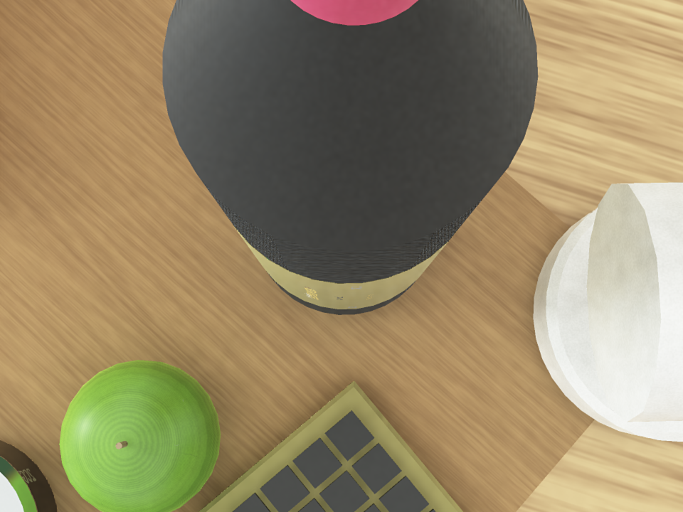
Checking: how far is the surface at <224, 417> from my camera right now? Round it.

~43 cm

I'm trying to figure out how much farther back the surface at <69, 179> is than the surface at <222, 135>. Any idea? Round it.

~25 cm

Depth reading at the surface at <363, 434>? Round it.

~42 cm

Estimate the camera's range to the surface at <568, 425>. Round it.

~43 cm

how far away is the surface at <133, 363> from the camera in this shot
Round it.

~40 cm

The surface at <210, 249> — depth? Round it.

~44 cm

